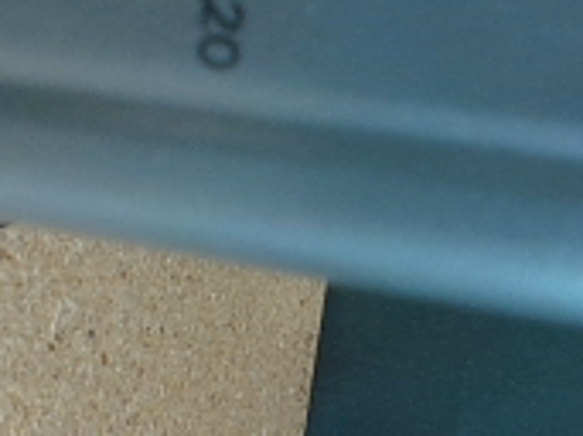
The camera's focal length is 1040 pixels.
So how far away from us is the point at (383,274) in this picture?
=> Roughly 63 millimeters from the viewpoint.
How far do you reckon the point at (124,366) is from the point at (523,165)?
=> ~246 millimeters
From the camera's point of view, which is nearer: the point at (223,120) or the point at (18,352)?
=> Looks like the point at (223,120).
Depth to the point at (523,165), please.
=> Around 60 millimeters.
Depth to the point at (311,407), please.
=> 446 millimeters.
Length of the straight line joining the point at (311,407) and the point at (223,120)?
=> Roughly 391 millimeters in a straight line.
